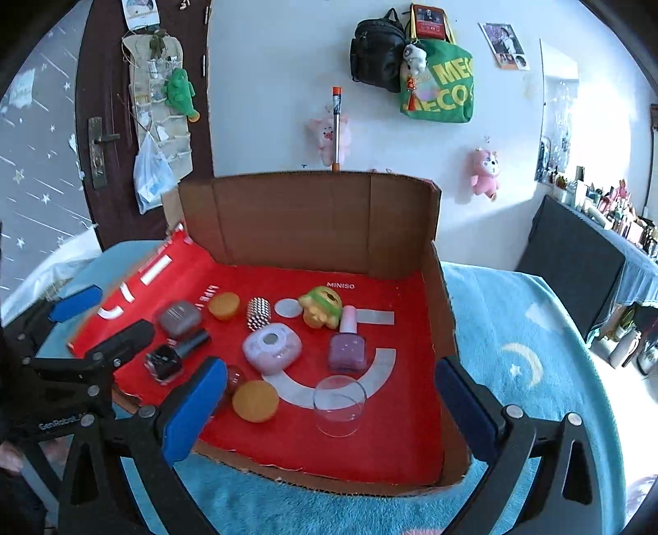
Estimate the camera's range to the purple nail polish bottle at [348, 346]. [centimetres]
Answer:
~21.8 centimetres
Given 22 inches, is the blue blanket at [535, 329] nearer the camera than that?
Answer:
yes
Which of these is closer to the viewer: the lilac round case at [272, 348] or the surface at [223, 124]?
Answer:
the lilac round case at [272, 348]
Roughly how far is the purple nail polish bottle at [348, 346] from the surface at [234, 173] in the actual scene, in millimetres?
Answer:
~1302 millimetres
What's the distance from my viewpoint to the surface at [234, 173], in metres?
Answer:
~1.202 metres
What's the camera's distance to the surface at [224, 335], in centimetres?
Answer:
~25.0 centimetres
